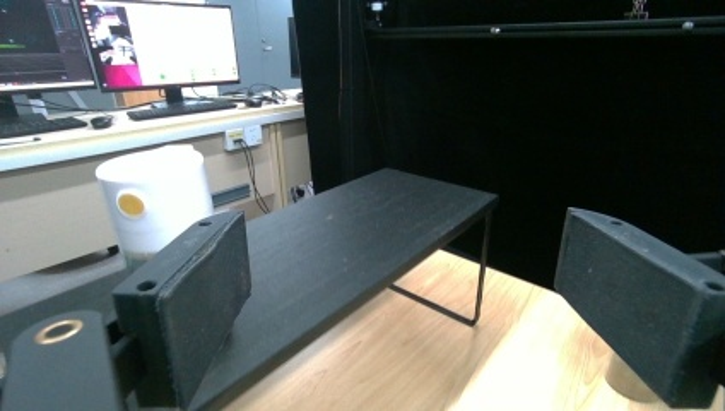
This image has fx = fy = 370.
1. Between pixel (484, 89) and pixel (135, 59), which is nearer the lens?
pixel (484, 89)
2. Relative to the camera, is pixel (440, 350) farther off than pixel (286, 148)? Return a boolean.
False
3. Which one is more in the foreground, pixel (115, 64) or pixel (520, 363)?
pixel (520, 363)
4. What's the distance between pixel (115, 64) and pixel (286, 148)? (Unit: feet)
2.7
